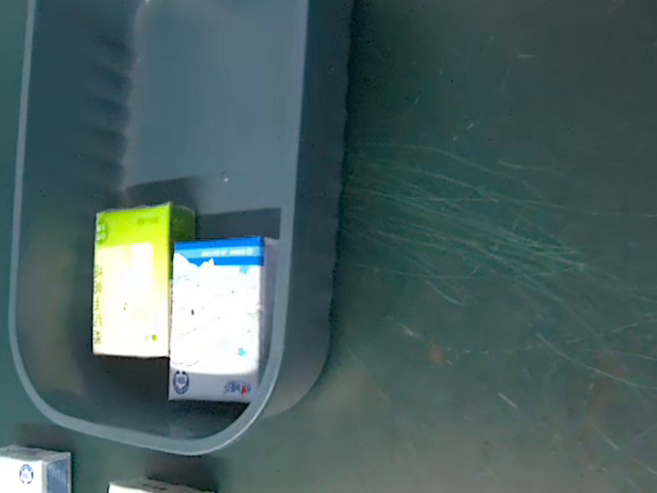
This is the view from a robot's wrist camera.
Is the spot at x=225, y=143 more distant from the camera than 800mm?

no

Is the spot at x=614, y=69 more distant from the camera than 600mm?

no

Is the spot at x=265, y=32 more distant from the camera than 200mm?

yes

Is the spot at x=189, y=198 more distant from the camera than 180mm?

yes

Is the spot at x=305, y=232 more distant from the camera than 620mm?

no

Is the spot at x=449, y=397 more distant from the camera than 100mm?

yes

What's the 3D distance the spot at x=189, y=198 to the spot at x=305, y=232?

approx. 114mm

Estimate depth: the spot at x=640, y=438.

approx. 247mm

